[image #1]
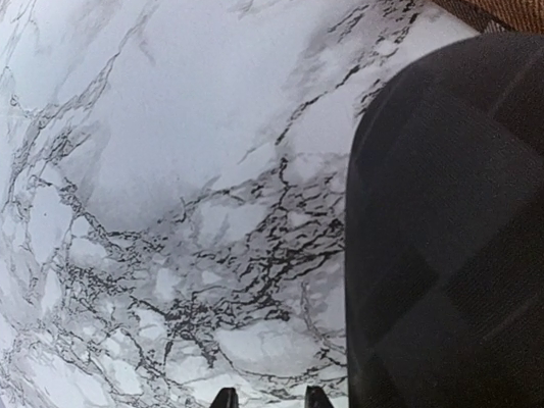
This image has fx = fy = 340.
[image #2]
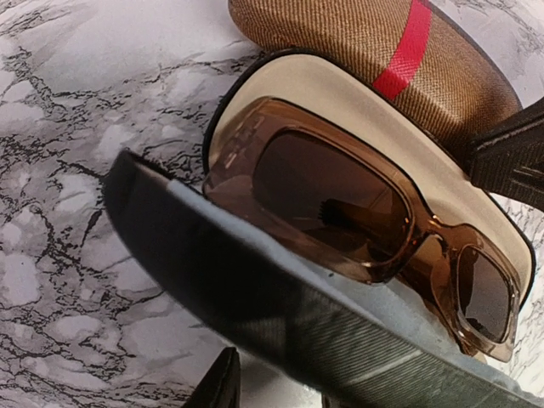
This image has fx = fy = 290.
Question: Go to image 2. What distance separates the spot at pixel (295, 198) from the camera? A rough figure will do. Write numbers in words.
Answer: eight centimetres

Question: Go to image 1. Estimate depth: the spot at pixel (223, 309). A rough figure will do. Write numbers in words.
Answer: twelve centimetres

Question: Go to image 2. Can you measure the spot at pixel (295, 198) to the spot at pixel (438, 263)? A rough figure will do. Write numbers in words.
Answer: five centimetres

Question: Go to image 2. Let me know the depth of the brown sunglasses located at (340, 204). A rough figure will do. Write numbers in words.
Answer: eight centimetres

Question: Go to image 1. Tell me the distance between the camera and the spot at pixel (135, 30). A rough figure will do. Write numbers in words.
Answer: thirteen centimetres

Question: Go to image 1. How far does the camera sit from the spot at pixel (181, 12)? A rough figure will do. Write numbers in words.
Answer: twelve centimetres

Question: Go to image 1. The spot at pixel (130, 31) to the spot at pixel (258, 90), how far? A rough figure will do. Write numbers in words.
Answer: seven centimetres

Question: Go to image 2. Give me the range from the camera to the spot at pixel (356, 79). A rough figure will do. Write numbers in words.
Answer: eight centimetres

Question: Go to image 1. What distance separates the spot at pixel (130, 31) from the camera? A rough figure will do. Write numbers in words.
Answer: thirteen centimetres

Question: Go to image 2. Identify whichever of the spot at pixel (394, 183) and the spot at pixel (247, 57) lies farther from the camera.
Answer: the spot at pixel (247, 57)

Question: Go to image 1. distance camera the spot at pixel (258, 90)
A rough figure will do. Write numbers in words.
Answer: eleven centimetres

